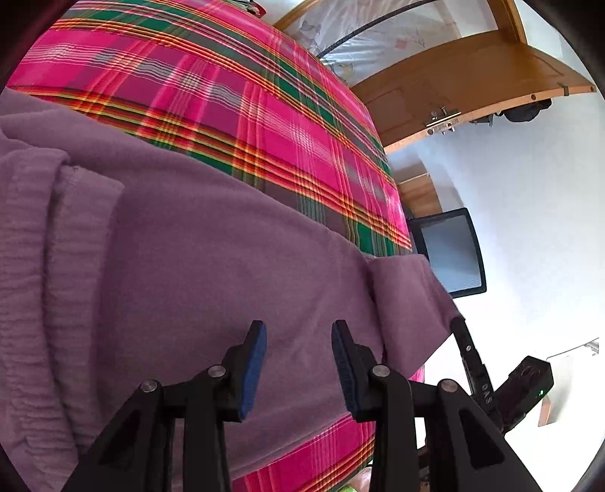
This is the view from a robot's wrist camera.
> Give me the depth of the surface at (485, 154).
88.2 centimeters
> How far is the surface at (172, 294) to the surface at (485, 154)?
149.9 centimeters
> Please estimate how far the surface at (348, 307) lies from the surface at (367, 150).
33.1 centimeters
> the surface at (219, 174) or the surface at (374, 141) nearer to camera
the surface at (219, 174)
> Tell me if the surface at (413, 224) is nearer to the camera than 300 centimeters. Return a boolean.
true
